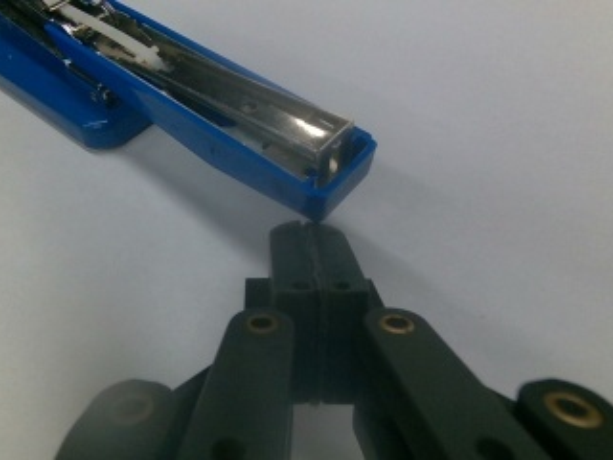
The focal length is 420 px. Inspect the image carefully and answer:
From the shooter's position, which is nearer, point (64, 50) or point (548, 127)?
point (64, 50)

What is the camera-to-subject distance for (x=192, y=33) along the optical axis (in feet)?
0.597

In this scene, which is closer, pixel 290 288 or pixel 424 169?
pixel 290 288

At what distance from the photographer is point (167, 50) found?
0.123m

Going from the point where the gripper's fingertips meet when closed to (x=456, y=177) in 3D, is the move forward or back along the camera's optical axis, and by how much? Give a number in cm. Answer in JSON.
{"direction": "forward", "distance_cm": 3.3}

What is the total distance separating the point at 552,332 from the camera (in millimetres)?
118

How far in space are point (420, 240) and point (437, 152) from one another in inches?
1.50

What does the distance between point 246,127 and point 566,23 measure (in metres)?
0.175

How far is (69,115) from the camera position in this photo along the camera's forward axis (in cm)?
13.6

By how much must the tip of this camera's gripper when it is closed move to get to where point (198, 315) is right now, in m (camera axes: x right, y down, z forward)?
(-0.028, 0.017, 0.000)

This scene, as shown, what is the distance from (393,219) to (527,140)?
63mm

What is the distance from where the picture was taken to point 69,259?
11.9 centimetres

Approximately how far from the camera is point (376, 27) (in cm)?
19.0

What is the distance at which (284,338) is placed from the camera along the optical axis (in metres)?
0.064

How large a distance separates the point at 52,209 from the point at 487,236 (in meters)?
0.138

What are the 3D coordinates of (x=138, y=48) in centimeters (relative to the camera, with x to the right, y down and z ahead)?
(-5.2, -5.6, 12.3)

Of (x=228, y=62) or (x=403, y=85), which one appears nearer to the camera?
(x=228, y=62)

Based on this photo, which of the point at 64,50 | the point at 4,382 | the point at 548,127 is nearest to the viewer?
the point at 4,382

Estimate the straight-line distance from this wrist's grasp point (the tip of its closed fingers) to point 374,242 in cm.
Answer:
2.8

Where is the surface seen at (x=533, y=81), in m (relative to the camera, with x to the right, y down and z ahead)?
(0.090, -0.060, 0.175)

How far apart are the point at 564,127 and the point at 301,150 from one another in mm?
118

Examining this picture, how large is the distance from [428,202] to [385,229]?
18 mm

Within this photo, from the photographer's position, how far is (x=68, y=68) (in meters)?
0.137

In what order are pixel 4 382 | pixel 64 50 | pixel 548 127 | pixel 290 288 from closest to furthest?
1. pixel 290 288
2. pixel 4 382
3. pixel 64 50
4. pixel 548 127

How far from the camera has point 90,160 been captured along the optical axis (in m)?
0.139

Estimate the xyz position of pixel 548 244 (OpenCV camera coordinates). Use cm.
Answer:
(7.3, 0.4, 13.3)

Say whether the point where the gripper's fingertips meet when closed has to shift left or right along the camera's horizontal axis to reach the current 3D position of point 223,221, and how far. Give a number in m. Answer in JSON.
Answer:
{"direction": "left", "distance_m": 0.024}
